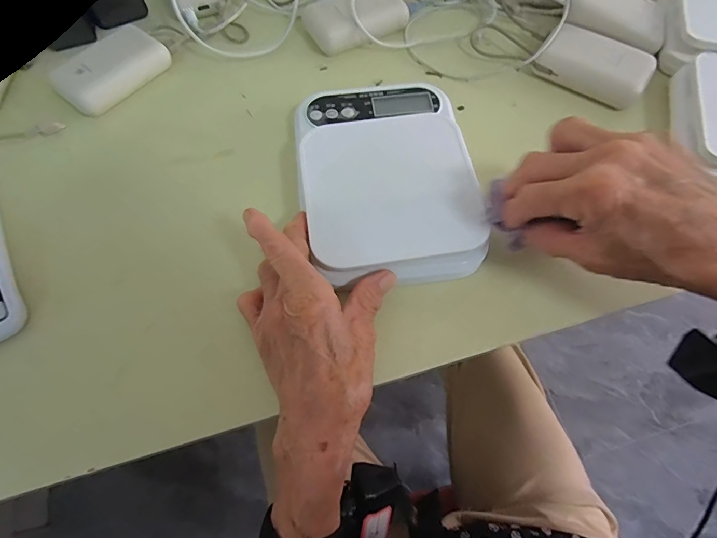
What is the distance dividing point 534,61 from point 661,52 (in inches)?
5.11

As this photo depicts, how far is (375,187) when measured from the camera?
0.313 metres

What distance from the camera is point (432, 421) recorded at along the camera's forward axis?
963 mm

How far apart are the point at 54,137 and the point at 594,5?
1.741ft

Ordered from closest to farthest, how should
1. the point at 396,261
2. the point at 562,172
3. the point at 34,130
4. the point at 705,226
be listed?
the point at 705,226 → the point at 562,172 → the point at 396,261 → the point at 34,130

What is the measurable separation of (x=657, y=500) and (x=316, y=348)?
3.508 feet

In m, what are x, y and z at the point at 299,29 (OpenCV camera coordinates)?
(-0.065, -0.261, 0.433)

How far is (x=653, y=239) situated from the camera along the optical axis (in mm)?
206

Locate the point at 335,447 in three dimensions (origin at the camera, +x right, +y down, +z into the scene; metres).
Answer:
(-0.013, 0.103, 0.228)

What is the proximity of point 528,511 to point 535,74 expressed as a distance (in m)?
0.463

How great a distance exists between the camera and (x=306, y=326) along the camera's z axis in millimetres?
236

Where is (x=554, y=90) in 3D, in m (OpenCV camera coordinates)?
(0.195, -0.178, 0.396)

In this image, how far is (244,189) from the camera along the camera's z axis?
0.357 m

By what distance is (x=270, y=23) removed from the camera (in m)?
0.440

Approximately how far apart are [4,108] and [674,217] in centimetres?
55.5

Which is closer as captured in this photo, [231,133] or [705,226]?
[705,226]

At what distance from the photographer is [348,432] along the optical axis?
0.232m

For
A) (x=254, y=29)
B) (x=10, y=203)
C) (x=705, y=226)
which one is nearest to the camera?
(x=705, y=226)

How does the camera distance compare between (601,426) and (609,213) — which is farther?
(601,426)

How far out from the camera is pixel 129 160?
1.179 ft

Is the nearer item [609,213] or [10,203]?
[609,213]

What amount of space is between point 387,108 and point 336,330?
8.78 inches

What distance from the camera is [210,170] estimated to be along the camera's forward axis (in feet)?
1.194
